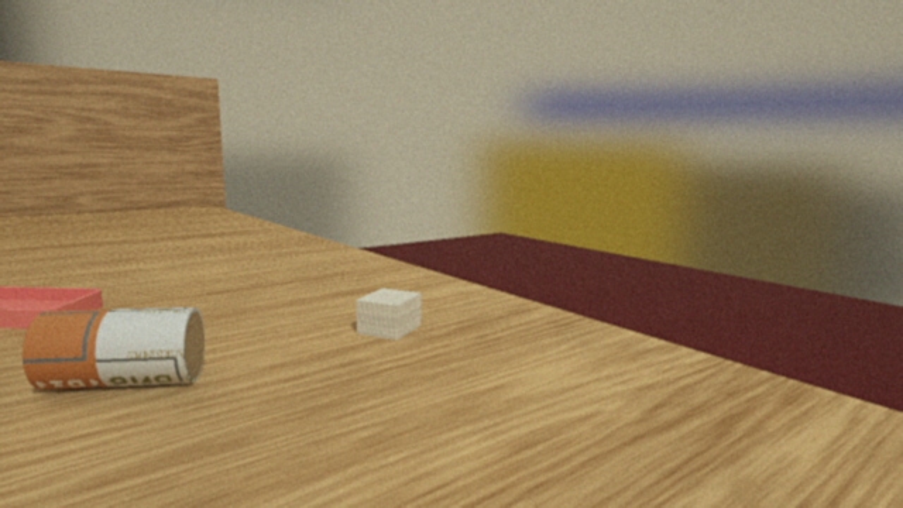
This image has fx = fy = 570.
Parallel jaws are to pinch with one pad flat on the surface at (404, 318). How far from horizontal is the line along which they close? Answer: 0 degrees
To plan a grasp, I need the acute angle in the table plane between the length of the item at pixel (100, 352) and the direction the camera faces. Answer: 81 degrees
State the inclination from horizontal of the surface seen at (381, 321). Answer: 90 degrees
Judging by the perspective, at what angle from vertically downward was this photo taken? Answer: 79 degrees
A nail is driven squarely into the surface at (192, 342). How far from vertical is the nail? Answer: 90 degrees
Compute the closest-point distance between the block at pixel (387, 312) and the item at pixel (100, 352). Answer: 8.1 cm
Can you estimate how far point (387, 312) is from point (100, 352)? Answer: 13.4 cm
